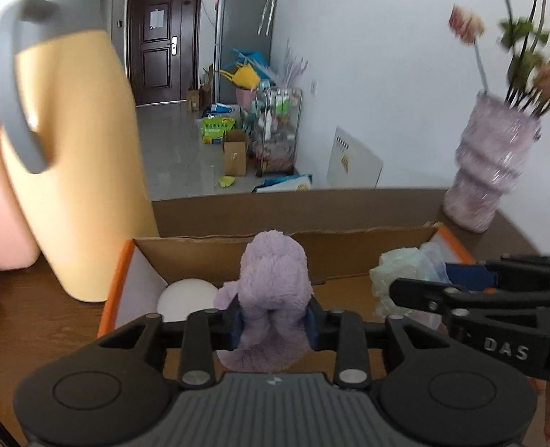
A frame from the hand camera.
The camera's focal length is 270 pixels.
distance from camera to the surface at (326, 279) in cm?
about 27.9 centimetres
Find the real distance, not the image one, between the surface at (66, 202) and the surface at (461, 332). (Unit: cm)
about 25.4 centimetres
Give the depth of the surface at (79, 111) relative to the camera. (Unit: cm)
about 13.5 centimetres
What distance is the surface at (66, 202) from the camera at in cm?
about 15.7 centimetres
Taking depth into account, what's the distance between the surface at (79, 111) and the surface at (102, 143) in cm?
about 3.2 centimetres
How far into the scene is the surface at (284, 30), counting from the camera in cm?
about 183.8 centimetres
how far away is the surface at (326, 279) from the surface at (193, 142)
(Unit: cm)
about 248.3 centimetres
